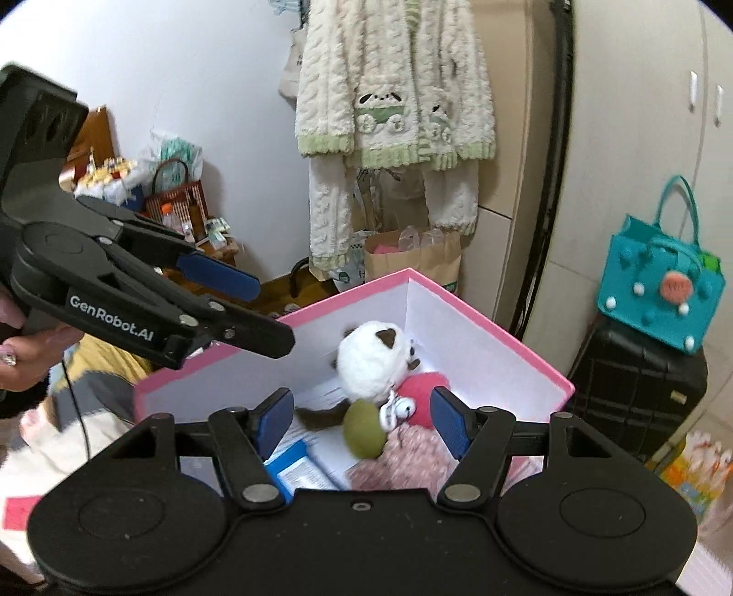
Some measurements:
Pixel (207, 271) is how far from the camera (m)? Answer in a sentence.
The camera is 0.198 metres from pixel (207, 271).
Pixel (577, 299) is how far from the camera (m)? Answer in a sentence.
The camera is 0.846 metres from pixel (577, 299).
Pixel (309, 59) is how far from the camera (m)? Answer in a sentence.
The camera is 0.599 metres from pixel (309, 59).
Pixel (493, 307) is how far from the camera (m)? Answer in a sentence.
The camera is 1.234 metres from pixel (493, 307).
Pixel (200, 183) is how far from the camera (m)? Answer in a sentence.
The camera is 1.060 metres from pixel (200, 183).
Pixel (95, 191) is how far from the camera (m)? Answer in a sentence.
The camera is 0.717 metres from pixel (95, 191).
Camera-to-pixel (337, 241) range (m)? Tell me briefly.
Depth: 0.924 metres.
